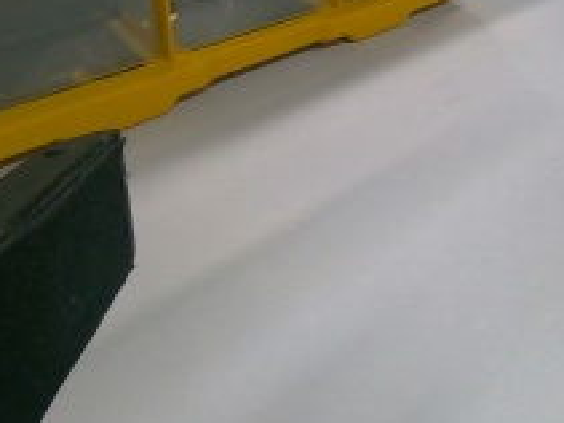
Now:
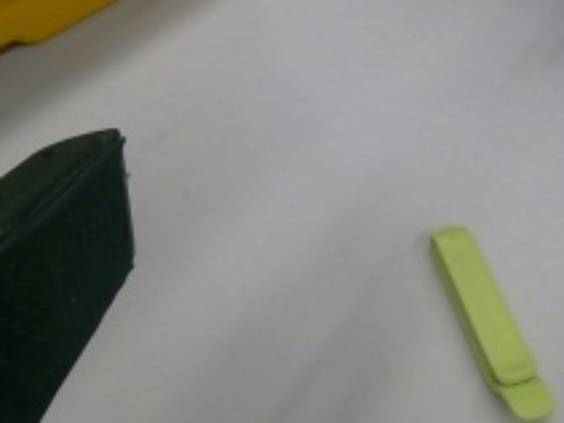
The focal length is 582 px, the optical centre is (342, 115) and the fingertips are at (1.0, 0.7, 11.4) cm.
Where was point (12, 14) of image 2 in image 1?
[351, 17]
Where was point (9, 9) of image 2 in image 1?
[351, 14]
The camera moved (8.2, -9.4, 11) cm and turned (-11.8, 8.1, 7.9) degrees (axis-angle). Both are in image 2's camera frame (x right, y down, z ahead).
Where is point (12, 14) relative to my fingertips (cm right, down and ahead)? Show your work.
Same point in image 1: (351, 17)
Lens distortion: small
Without the rotation = (351, 17) rotated by (11.8, -8.1, -7.9) degrees = (243, -108)
Disparity in x = 243 − 12 = 231 px
Pixels from centre = 243 − 342 = -99 px
Depth = (focal length × move right − pixels from centre × move ahead) ÷ disparity = (582 × 8.2 − (-99) × 11) ÷ 231 = (4772.4 − (-1089)) ÷ 231 = 5861.4 ÷ 231 = 25.4 cm
Right of the camera ≈ -14.6 cm
Down from the camera ≈ -4.4 cm
From the fingertips = (right, down, depth) − fingertips = (-14.6, -4.4, 25.4) − (1.0, 0.7, 11.4) = (-15.6, -5.1, 14.0) cm
Between the fingers? no
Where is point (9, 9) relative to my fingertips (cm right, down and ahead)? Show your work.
Same point in image 1: (351, 14)
Lens distortion: small
Without the rotation = (351, 14) rotated by (11.8, -8.1, -7.9) degrees = (243, -112)
Disparity in x = 243 − 9 = 234 px
Pixels from centre = 243 − 342 = -99 px
Depth = (focal length × move right − pixels from centre × move ahead) ÷ disparity = (582 × 8.2 − (-99) × 11) ÷ 234 = (4772.4 − (-1089)) ÷ 234 = 5861.4 ÷ 234 = 25.0 cm
Right of the camera = (x − centre x) × depth ÷ focal length = (9 − 342) × 25.0 ÷ 582 = -14.3 cm
Down from the camera = (y − centre y) × depth ÷ focal length = (9 − 115) × 25.0 ÷ 582 = -4.6 cm
From the fingertips = (right, down, depth) − fingertips = (-14.3, -4.6, 25.0) − (1.0, 0.7, 11.4) = (-15.3, -5.3, 13.6) cm
Between the fingers? no
